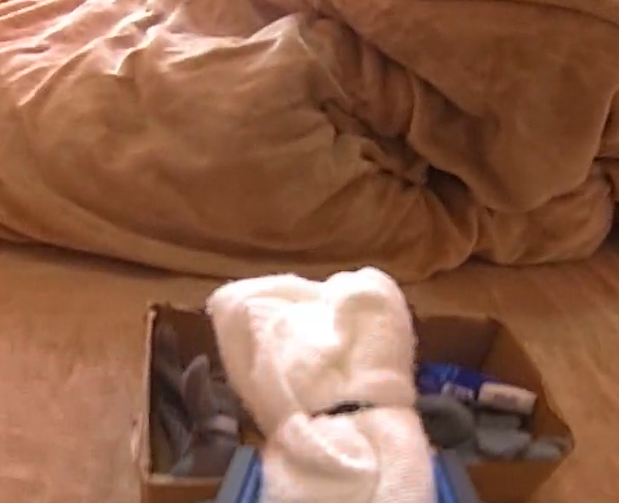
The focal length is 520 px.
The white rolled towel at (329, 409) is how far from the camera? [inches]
4.5 in
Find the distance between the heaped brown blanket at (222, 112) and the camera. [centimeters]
41.5 cm
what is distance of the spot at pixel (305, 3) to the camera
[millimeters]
511 mm
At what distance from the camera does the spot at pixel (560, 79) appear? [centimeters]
37.0 cm
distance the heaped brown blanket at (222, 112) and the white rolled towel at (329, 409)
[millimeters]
345 mm
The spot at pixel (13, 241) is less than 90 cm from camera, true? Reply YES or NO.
YES
